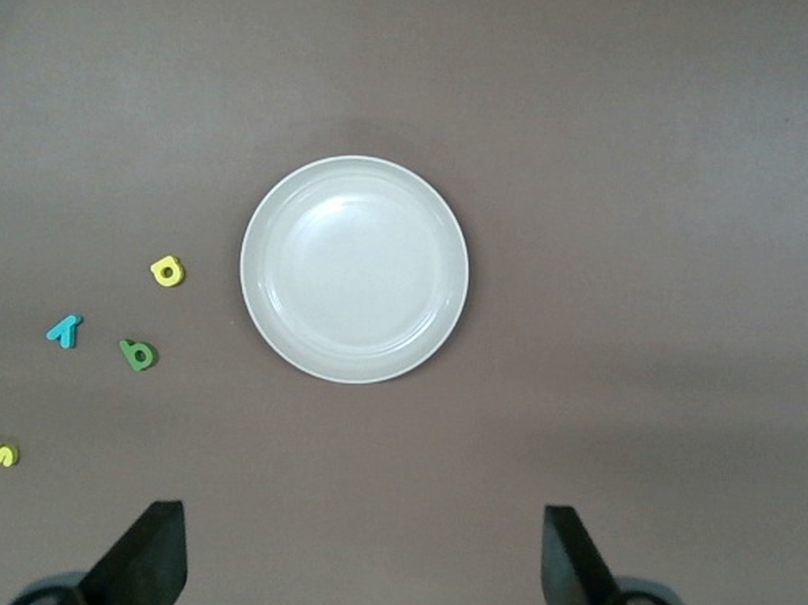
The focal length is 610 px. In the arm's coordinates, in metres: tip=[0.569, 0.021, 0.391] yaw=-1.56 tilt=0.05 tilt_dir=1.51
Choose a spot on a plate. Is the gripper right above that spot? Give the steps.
Plate: pixel (354, 256)
Where the gripper would land: (415, 315)
Offset right in the picture: about -0.054 m
Offset up in the picture: about 0.054 m
Picture right, in the arm's axes = (cos(yaw), sin(yaw)) = (cos(-1.56), sin(-1.56)) = (0.011, -1.000)
Picture up, in the arm's axes = (-sin(yaw), cos(yaw)) = (1.000, 0.011)
Move = offset right * picture right + offset up * picture up = -0.054 * (0.011, -1.000) + 0.054 * (1.000, 0.011) = (0.053, 0.055) m
New position = tip + move = (0.569, 0.021) + (0.053, 0.055) = (0.622, 0.076) m
Length of the move = sqrt(0.053^2 + 0.055^2) = 0.076 m
Lined up (within 0.02 m)? 0.076 >= 0.02, so no
